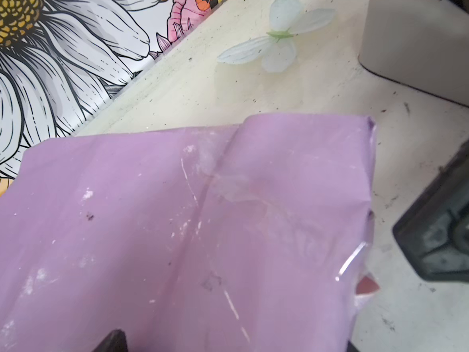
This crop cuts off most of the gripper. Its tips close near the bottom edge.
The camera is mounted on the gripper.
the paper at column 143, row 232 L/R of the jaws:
left
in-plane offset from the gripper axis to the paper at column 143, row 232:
1.4 inches to the left, 0.8 inches up
